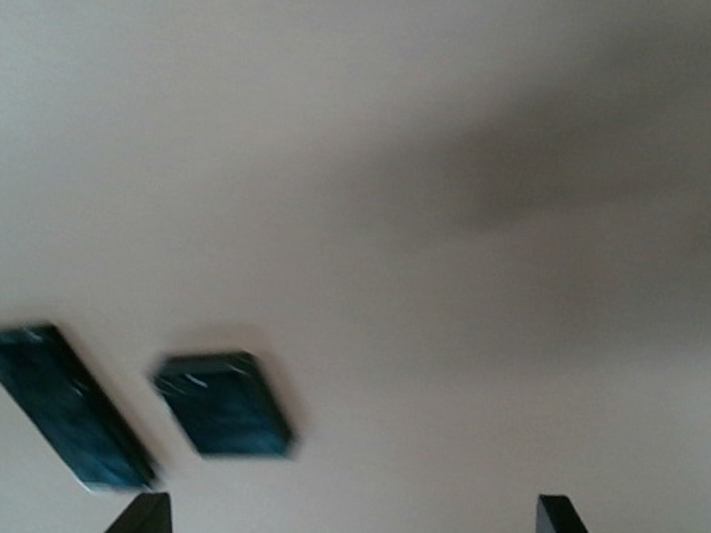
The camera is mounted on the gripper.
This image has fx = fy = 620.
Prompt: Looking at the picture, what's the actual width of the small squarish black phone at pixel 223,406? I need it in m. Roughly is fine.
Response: ~0.07 m

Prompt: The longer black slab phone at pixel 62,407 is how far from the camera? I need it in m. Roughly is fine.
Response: ~0.43 m

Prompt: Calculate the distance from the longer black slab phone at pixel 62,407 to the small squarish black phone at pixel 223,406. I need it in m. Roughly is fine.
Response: ~0.13 m

